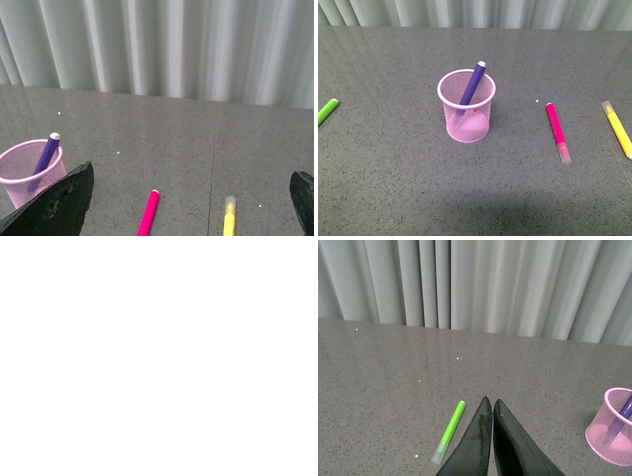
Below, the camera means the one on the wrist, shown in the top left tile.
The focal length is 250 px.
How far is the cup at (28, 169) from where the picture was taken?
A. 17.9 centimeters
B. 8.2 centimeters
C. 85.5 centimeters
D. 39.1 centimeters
D
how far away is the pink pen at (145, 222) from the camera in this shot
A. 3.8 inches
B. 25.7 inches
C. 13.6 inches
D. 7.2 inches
C
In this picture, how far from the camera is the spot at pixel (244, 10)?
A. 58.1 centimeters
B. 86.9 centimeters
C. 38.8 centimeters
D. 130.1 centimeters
A
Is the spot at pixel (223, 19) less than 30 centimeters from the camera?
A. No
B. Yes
A
